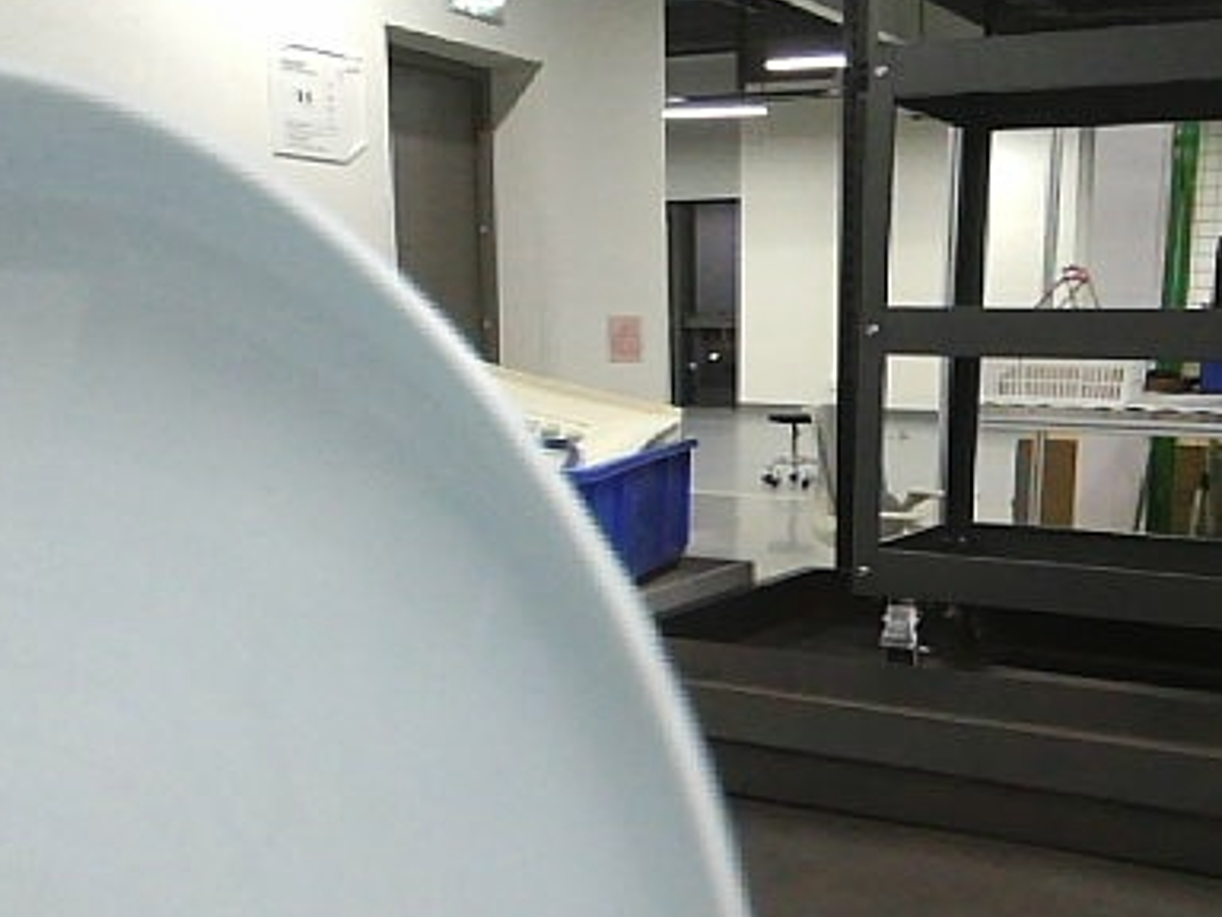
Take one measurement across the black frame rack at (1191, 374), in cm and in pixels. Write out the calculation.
Real size ~ 60.5 cm
Edges: (1171, 622), (1220, 19)
Apparent size = sqrt((1220 - 1171)**2 + (622 - 19)**2) = 605 px
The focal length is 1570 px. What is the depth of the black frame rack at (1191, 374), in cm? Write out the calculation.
Depth = focal length * real size / apparent size = 1570 * 60.5 / 605 = 157.0 cm
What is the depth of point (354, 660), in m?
0.163
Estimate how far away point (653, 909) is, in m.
0.144
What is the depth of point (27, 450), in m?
0.171
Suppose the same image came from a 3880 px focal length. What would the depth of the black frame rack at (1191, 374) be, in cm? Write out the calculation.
Depth = focal length * real size / apparent size = 3880 * 60.5 / 605 = 388.0 cm
